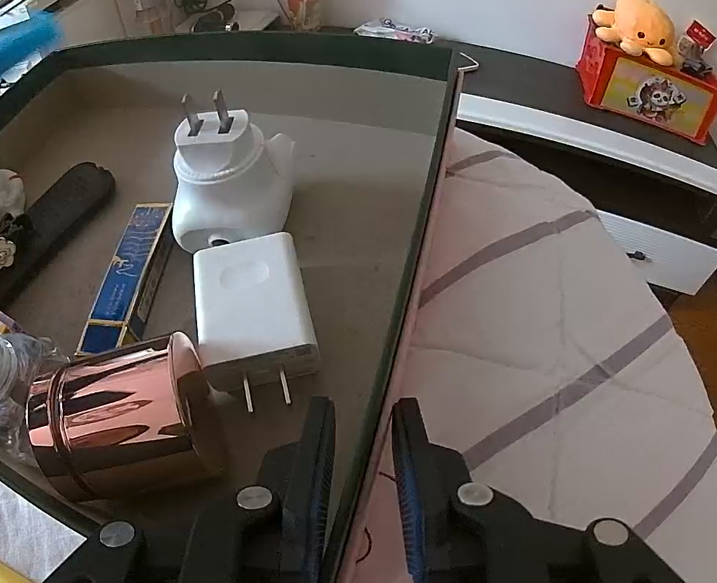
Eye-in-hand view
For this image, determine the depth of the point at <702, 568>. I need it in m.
I'd estimate 0.107 meters.

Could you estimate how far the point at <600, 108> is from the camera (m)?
The depth is 0.839 meters.

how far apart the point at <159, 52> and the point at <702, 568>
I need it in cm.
That's roughly 37.6 centimeters.

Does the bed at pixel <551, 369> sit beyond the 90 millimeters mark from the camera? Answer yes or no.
Yes.

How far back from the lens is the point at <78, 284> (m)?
Roughly 0.183 meters.

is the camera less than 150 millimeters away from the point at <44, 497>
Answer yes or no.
Yes.

